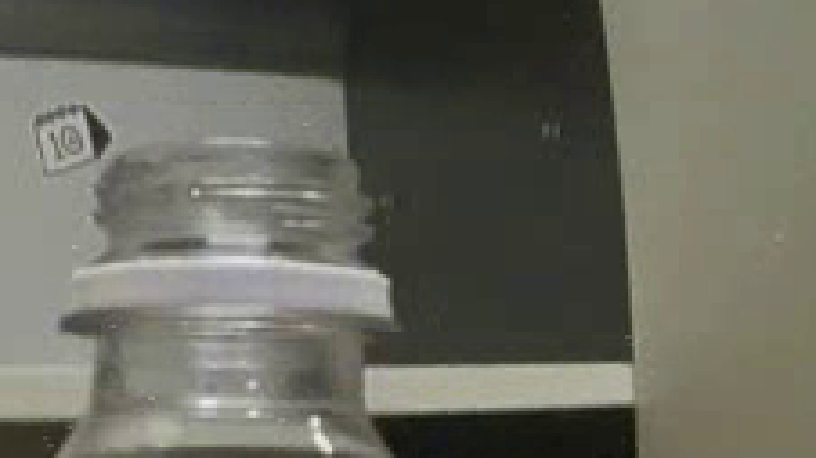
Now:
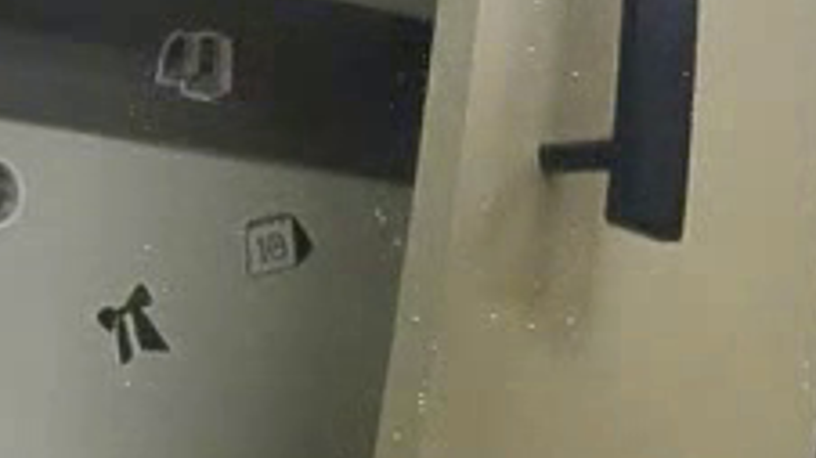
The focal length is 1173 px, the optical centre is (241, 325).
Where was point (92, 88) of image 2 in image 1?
out of view
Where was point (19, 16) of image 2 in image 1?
out of view
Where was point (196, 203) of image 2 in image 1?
out of view
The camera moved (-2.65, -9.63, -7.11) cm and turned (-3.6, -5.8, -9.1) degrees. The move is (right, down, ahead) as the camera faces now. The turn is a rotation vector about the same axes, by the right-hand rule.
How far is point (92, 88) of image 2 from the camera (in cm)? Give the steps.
In image 1: out of view, so can't triangulate
Estimated depth ≈ 61.6 cm
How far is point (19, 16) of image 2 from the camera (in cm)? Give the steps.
In image 1: out of view, so can't triangulate
Estimated depth ≈ 60.4 cm
